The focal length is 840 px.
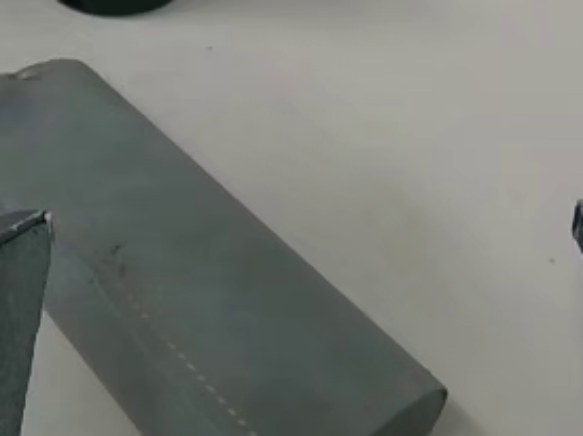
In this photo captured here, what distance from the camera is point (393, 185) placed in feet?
0.83

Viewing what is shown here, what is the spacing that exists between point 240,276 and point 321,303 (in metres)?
0.02

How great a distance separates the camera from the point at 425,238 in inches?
9.44

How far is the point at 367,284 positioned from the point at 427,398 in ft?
0.20

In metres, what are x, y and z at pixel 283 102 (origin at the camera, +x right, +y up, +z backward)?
(-0.003, 0.038, -0.276)

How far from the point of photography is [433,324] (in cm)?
21.9

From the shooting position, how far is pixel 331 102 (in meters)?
0.28

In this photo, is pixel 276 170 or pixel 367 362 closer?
pixel 367 362

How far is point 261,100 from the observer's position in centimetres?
27.5

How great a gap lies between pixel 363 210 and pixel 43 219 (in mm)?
152

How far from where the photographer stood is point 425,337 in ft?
0.71

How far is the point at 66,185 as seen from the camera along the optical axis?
0.657 ft

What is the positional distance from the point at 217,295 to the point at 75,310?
0.107ft

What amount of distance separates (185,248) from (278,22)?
144 mm

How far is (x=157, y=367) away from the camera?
166 mm

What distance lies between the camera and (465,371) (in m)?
0.21

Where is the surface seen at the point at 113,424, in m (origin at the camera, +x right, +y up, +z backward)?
(-0.040, -0.047, -0.191)

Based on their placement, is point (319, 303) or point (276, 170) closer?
point (319, 303)

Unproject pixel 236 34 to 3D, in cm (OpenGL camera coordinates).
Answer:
(-2.0, 6.7, -30.1)

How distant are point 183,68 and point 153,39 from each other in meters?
0.02
